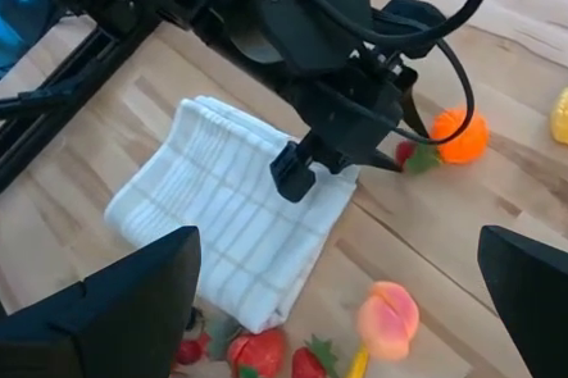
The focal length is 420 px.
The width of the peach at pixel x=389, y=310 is 4.6 centimetres.
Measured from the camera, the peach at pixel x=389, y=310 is 33.3 centimetres away.
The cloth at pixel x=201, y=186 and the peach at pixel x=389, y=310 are 23.5 centimetres apart.
